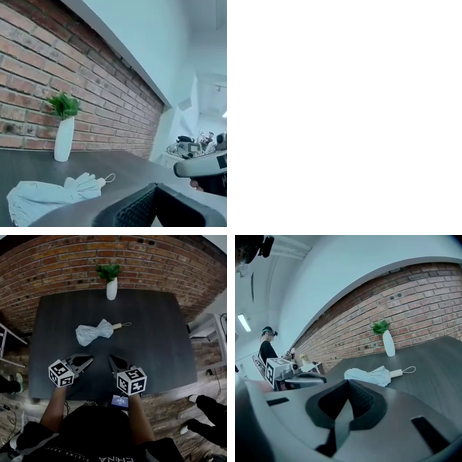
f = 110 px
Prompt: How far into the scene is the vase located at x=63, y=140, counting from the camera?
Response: 499 millimetres

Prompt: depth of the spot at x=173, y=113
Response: 1412 millimetres

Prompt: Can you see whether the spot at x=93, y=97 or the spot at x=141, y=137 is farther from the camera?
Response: the spot at x=141, y=137

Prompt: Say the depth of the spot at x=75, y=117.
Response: 662 millimetres

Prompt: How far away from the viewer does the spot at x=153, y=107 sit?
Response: 1303 millimetres

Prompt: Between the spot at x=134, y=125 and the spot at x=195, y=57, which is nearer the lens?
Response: the spot at x=134, y=125

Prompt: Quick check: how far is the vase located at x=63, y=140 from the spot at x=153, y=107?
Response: 1087 millimetres

